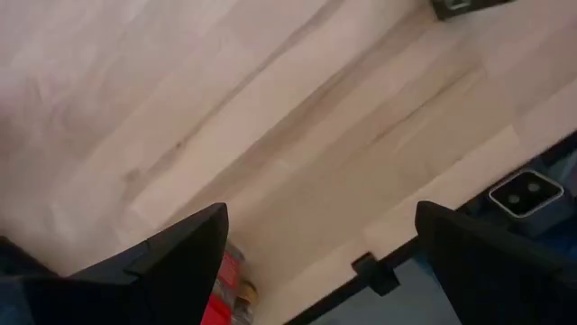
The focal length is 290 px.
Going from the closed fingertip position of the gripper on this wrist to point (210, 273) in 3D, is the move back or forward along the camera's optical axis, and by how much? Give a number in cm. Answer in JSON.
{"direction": "back", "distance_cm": 1.8}

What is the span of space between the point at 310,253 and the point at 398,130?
0.154 metres

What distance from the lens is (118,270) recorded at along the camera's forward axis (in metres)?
0.061

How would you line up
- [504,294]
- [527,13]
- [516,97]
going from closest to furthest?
[504,294] < [527,13] < [516,97]

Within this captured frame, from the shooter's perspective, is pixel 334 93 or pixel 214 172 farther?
pixel 214 172

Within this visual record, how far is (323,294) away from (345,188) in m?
0.134

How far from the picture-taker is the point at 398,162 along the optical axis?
277 mm

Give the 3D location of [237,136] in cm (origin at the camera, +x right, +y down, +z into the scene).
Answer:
(-4.9, -2.6, 26.9)

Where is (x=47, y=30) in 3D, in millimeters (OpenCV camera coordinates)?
(-201, -111, 238)

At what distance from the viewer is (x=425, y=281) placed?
325 mm

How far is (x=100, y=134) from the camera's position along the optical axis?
0.268m

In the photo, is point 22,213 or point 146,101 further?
point 22,213

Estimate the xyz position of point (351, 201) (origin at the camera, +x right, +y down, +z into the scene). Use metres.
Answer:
(0.060, 0.036, 0.291)

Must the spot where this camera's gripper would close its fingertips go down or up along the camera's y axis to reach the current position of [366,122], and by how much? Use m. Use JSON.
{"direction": "up", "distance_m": 0.058}

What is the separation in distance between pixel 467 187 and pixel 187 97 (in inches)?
11.00

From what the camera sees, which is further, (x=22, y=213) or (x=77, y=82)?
(x=22, y=213)

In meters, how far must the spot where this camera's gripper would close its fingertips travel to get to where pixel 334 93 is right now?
0.170

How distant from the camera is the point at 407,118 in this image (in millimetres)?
263

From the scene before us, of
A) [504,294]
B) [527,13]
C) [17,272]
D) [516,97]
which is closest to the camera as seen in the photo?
[504,294]

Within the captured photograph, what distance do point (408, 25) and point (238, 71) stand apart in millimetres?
146

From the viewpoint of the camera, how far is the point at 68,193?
0.289 metres

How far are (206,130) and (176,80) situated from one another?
49 millimetres

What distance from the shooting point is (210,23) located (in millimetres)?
237

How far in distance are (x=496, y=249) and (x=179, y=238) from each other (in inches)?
3.01

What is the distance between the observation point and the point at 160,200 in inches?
11.47

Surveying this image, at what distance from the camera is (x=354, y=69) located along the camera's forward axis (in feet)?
0.817

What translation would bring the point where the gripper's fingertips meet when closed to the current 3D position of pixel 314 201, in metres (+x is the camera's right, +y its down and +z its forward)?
(0.013, 0.017, 0.182)
